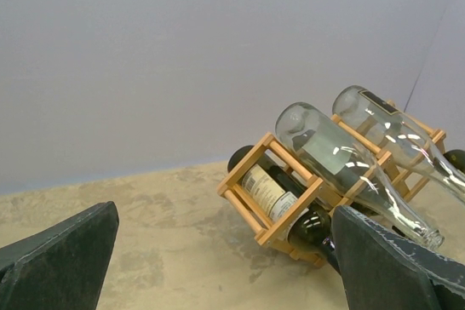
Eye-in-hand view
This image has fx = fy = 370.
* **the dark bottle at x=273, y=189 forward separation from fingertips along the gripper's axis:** 10.0 inches
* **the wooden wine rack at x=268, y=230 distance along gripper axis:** 7.0 inches
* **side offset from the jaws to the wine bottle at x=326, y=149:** right: 5.3 inches
